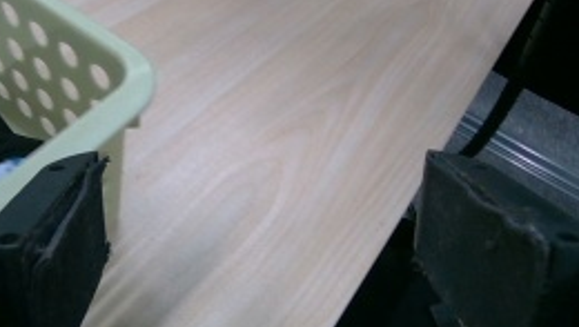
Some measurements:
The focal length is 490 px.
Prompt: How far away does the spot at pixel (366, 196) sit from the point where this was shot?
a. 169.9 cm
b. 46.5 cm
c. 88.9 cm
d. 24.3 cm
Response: d

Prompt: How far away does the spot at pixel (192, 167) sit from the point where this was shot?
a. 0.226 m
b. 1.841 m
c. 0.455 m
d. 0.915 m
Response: a

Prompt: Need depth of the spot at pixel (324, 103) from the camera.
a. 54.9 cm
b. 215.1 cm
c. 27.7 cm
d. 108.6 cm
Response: c

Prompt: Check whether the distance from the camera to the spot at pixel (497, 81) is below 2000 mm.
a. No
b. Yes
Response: b

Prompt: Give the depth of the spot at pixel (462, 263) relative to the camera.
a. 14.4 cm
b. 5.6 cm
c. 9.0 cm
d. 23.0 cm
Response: c

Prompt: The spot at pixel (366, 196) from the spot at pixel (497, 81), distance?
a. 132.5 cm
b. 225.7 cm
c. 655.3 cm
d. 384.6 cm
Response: a

